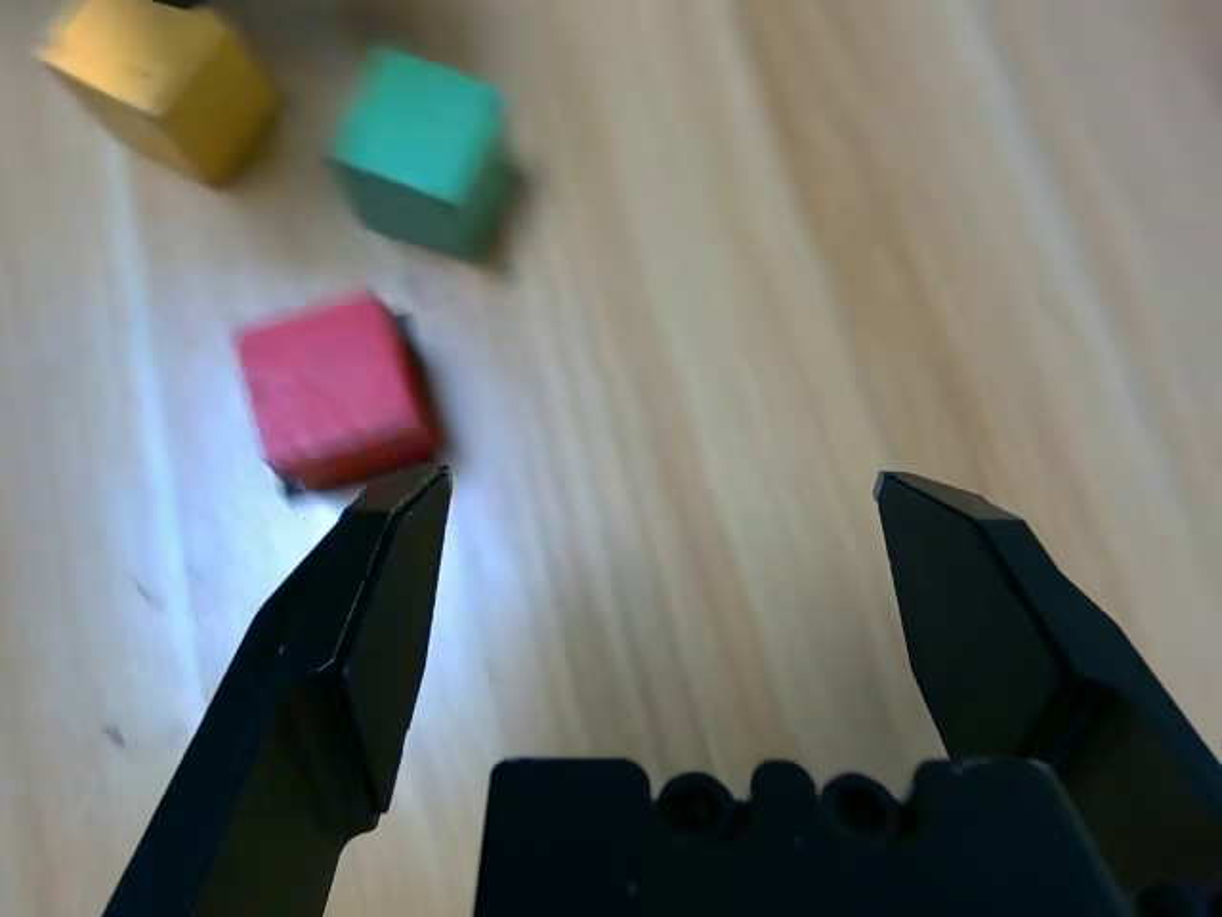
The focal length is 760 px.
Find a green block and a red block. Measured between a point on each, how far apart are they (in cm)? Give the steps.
Green block: pixel (417, 157), depth: about 21.7 cm
Red block: pixel (340, 405), depth: about 19.8 cm
Offset across the image: about 7.5 cm
Depth offset = 21.7 - 19.8 = 1.9 cm
Total distance = sqrt(offset across the image^2 + depth offset^2) = sqrt(7.5^2 + 1.9^2) = 7.7 cm
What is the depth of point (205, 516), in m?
0.227
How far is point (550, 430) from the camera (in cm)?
24.0
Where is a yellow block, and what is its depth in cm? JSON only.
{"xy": [167, 75], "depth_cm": 21.9}
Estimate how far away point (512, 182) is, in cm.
26.0
